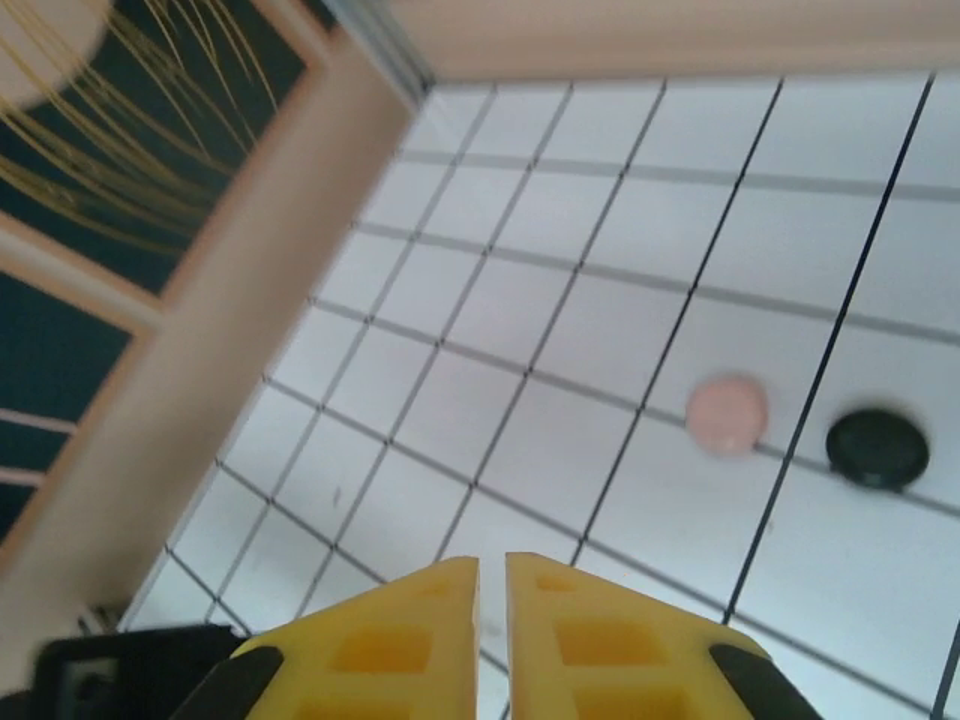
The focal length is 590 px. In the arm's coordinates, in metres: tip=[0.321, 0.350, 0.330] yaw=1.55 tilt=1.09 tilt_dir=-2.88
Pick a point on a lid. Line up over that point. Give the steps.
Lid: pixel (878, 449)
Going straight down, the gripper lands at: (755, 684)
Offset right in the picture ≈ 0.094 m
Offset up in the picture ≈ 0.111 m
Picture right, in the arm's axes = (cos(yaw), sin(yaw)) = (cos(1.55), sin(1.55)) = (0.021, 1.000)
Picture up, in the arm's axes = (-sin(yaw), cos(yaw)) = (-1.000, 0.021)
Move = offset right × picture right + offset up × picture up = 0.094 × (0.021, 1.000) + 0.111 × (-1.000, 0.021) = (-0.109, 0.096) m
New position = tip + move = (0.321, 0.350) + (-0.109, 0.096) = (0.212, 0.446) m
Distance to move = √((-0.109)² + 0.096²) = 0.145 m
Already lined up (within 0.02 m)? 0.145 ≥ 0.02, so no
